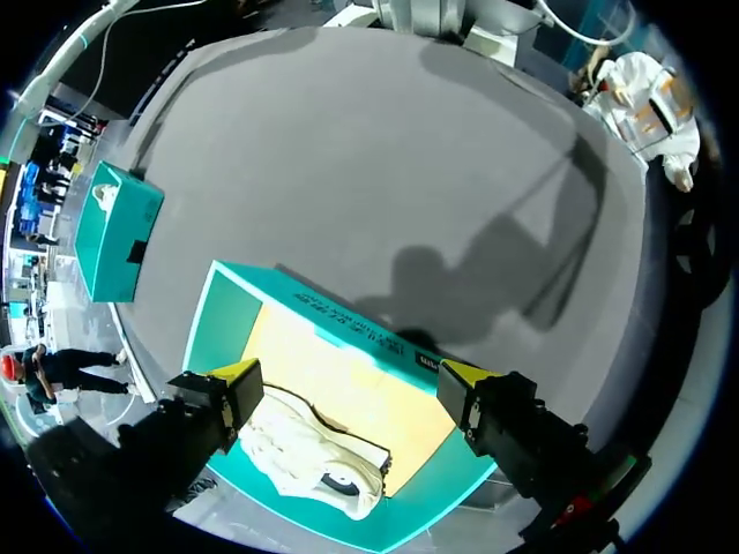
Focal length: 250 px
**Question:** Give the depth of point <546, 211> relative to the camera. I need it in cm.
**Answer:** 30.2

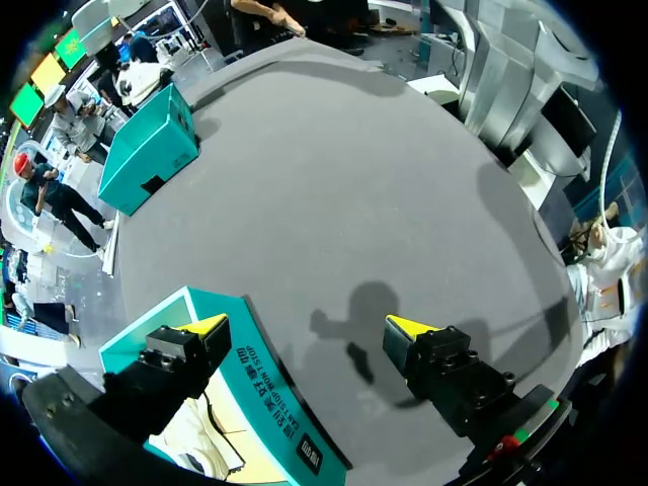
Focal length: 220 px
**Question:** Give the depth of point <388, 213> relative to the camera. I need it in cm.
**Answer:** 34.1

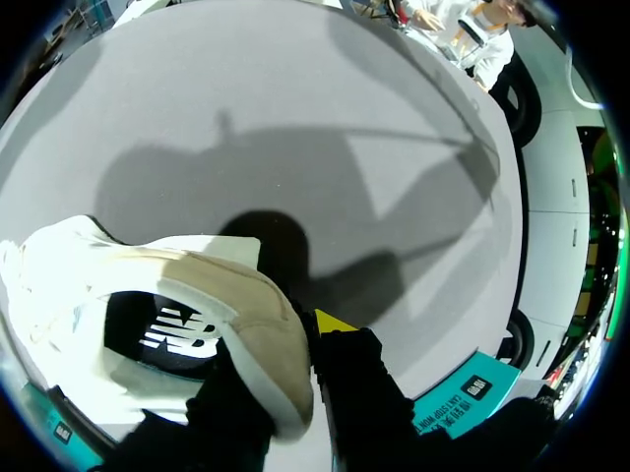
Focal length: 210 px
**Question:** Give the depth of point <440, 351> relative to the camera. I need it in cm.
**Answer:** 23.7

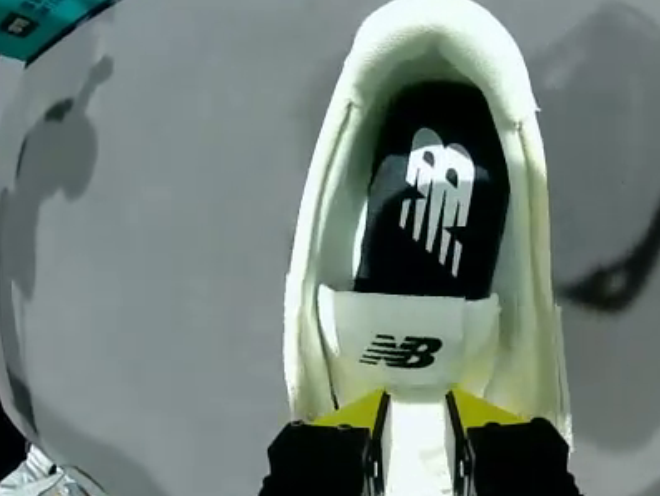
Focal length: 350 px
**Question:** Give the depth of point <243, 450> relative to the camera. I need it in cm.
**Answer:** 23.2

